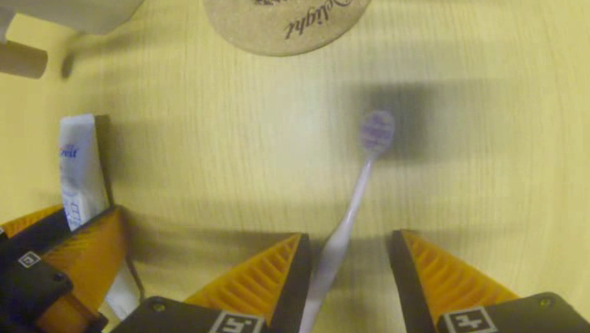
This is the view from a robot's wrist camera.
**Report the point-to-point distance between the spot at [167, 258] and the spot at [369, 185]. Use cm. Answer in a sentence.**
The segment joining the spot at [167, 258] and the spot at [369, 185] has a length of 11.9 centimeters.

**Estimate the distance from the camera to the spot at [167, 258]. Use cm. Answer in a sentence.**
The distance between the lens and the spot at [167, 258] is 15.2 centimeters.

**Kindly provide the distance between the spot at [488, 141] and the spot at [532, 54]. Use cm. Answer in a sentence.**
The distance of the spot at [488, 141] from the spot at [532, 54] is about 5.5 centimeters.

**What distance separates the spot at [122, 15] from the camera? Use cm. Tell me briefly.**
The depth of the spot at [122, 15] is 12.4 centimeters.

